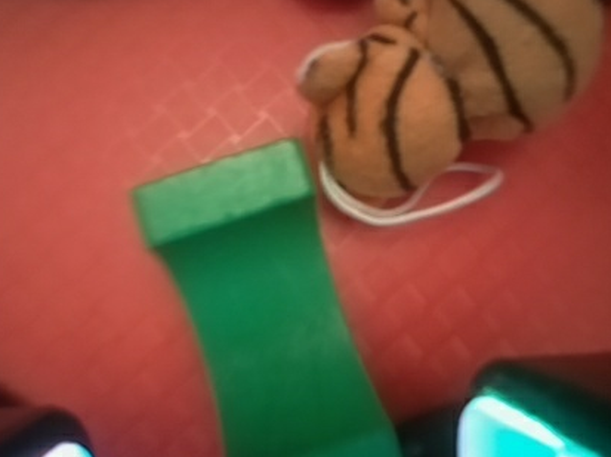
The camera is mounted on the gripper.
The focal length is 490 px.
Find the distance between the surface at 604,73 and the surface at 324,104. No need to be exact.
About 8 cm
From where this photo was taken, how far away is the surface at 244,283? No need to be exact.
About 10 cm
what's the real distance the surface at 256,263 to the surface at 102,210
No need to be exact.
About 4 cm
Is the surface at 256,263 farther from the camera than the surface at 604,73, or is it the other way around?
The surface at 604,73
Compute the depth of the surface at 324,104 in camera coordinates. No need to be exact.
About 9 cm
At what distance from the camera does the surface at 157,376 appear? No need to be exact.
About 11 cm
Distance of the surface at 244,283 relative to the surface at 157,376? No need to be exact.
About 3 cm
